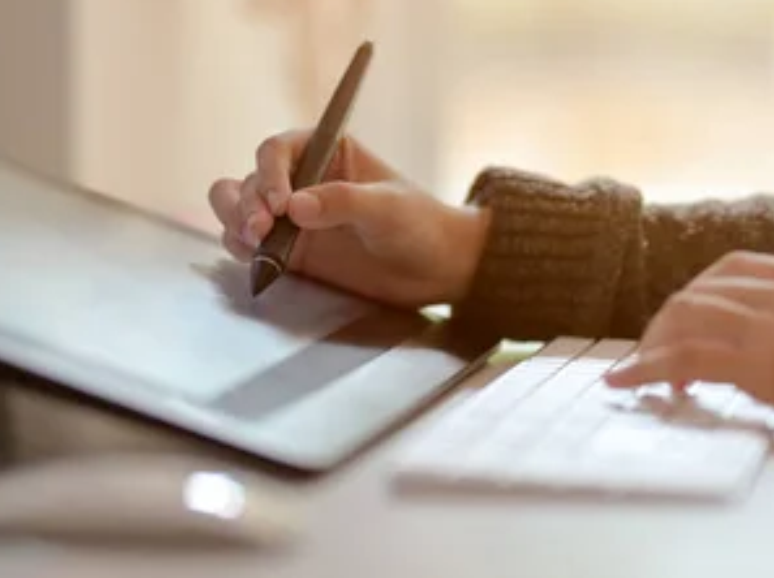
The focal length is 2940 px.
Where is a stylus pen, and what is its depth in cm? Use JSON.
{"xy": [311, 173], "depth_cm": 138.9}
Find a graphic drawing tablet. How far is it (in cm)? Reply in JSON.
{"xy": [35, 290], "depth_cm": 115.6}
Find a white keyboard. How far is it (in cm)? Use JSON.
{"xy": [592, 433], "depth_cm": 109.1}
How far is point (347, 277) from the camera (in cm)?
140.2
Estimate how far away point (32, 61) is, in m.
1.887
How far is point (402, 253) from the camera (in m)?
1.398
